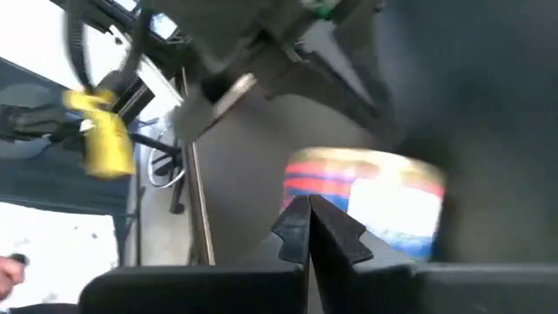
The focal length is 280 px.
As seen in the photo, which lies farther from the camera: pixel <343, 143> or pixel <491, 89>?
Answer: pixel <343, 143>
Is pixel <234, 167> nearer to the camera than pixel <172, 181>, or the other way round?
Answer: pixel <234, 167>
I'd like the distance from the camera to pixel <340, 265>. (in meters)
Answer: 0.065 meters
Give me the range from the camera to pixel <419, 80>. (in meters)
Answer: 0.213 meters
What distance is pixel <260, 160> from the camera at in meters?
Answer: 0.288 meters
